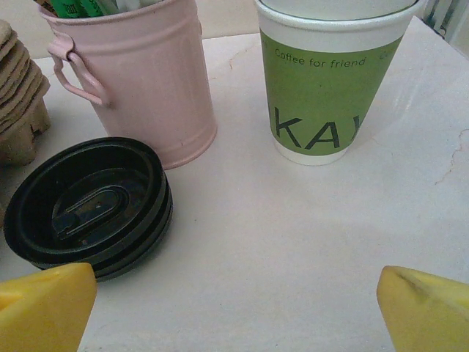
[request] does the pink cup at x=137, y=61 fall within 20 cm of gripper tips
(Y/N)
[reply] Y
[request] tcp to the black lid along the approach axis, how far
[reply] 8.3 cm
[request] Could you work out how far sideways the hand has to go to line up with the black lid?
[reply] 8.8 cm left
